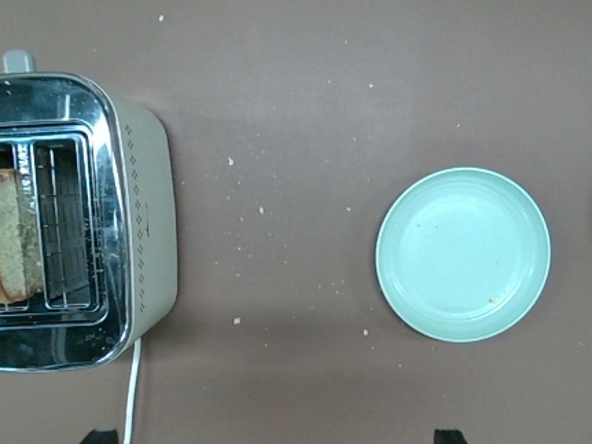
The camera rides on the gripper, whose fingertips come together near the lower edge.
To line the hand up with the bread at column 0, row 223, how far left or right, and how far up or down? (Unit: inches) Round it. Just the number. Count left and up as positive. 9, 2
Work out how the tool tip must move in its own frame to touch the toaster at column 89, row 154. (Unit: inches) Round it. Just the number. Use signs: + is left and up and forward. 7, 4, 11
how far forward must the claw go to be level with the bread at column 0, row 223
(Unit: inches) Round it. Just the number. 9
